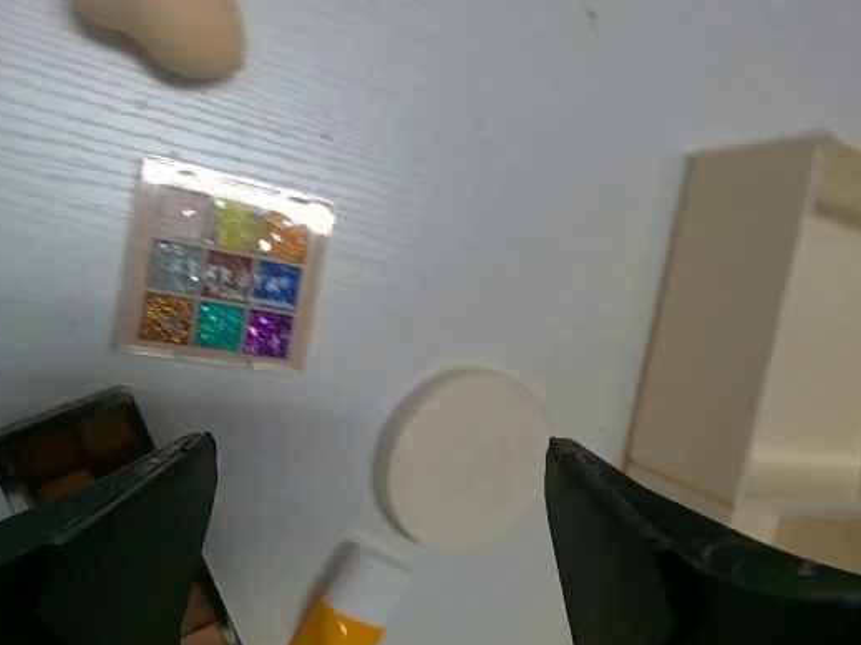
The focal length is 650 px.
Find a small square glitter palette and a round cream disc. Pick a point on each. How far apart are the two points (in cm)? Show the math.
Small square glitter palette: pixel (226, 249), depth ~ 24.5 cm
Round cream disc: pixel (463, 445), depth ~ 30.1 cm
Difference across the image ~ 12.4 cm
Depth difference = 30.1 - 24.5 = 5.6 cm
Distance = sqrt(difference across the image**2 + depth difference**2) = sqrt(12.4**2 + 5.6**2) = 13.6 cm
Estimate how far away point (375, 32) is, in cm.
25.6
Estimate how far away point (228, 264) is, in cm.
24.6
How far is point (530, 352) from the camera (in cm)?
31.7
